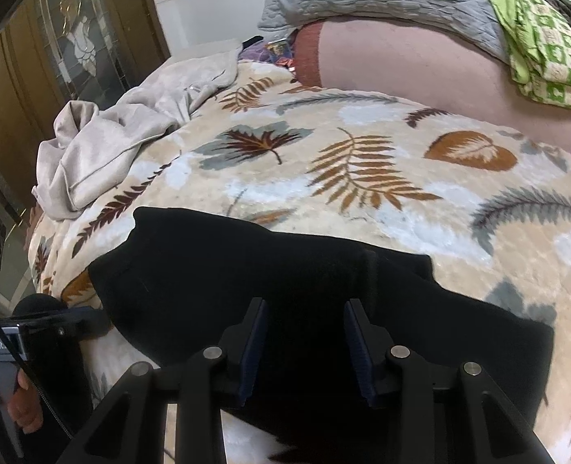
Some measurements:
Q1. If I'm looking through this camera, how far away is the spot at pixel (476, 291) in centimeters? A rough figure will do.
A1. 16

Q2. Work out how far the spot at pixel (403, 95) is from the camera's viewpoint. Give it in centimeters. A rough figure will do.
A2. 43

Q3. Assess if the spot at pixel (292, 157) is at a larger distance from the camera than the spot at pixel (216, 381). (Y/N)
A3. Y

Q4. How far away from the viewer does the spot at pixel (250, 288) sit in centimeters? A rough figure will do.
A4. 16

